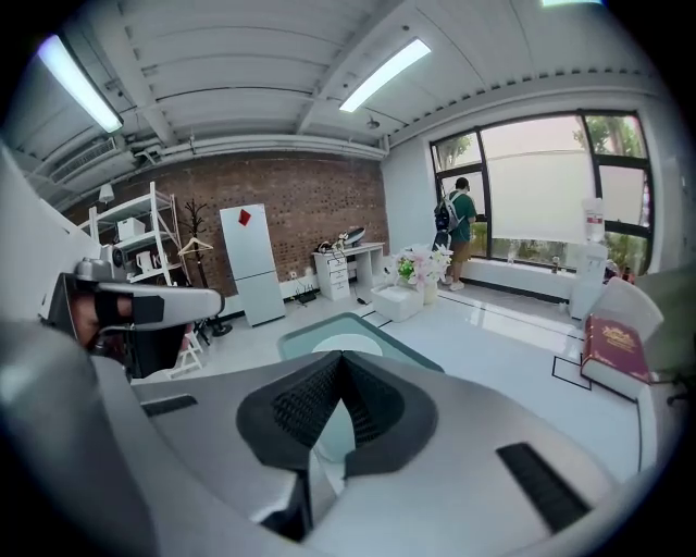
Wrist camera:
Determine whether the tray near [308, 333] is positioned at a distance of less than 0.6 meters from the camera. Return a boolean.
true
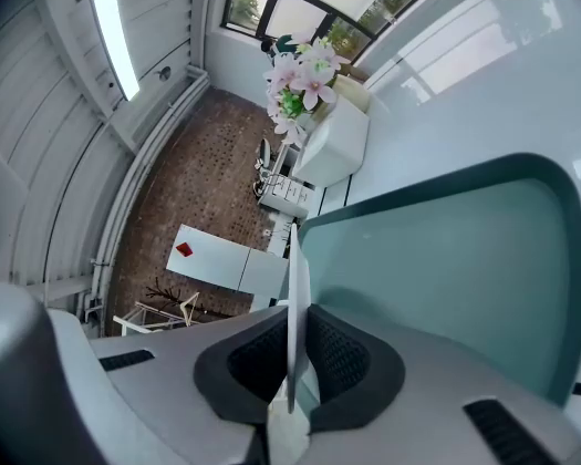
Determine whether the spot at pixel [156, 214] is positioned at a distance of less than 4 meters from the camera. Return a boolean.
true
